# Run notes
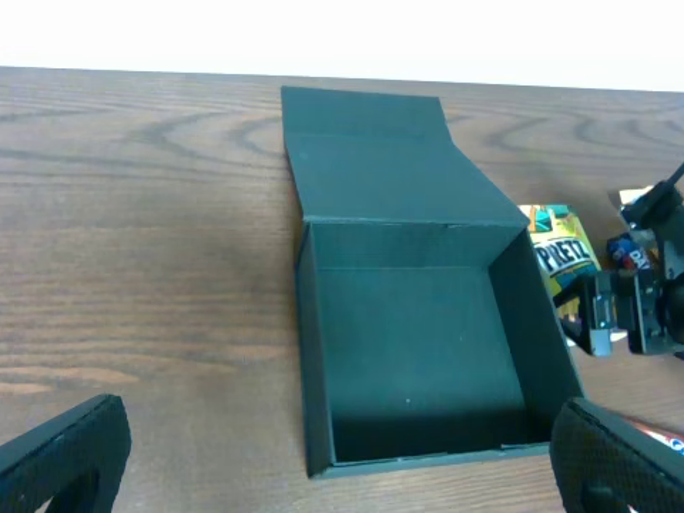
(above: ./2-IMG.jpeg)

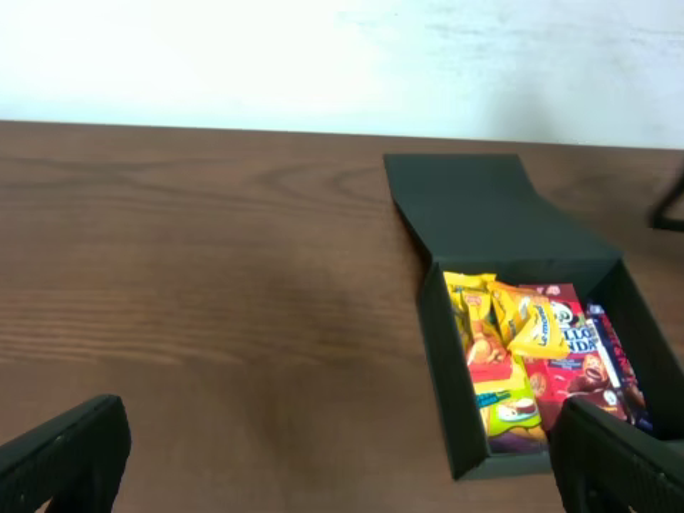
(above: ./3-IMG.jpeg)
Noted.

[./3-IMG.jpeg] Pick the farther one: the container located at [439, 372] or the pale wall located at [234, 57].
The pale wall.
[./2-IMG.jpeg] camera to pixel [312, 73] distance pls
23.4 inches.
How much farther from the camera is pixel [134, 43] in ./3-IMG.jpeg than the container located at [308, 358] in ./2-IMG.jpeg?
8.6 inches.
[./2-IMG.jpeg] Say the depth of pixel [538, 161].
22.5 inches.
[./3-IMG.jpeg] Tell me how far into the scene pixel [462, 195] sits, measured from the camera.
23.7 inches.
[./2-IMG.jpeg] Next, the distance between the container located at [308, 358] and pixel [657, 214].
11.9 inches.
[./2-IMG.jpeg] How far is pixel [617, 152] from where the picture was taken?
24.1 inches.
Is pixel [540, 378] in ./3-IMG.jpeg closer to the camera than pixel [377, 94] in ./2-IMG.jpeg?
Yes.
